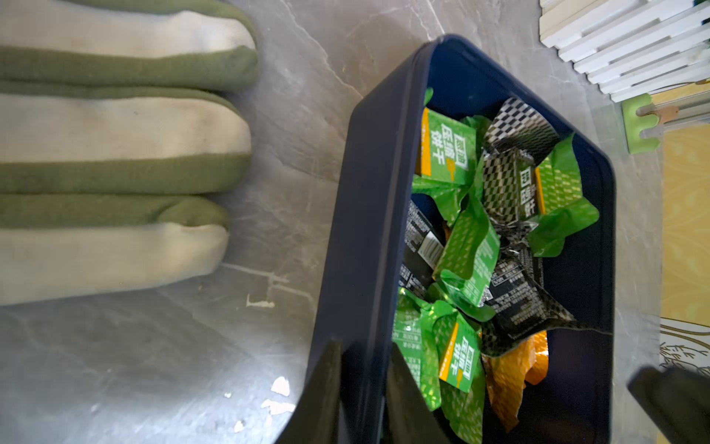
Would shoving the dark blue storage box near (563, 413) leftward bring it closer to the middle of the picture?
Yes
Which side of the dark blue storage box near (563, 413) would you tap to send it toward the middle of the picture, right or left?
Right
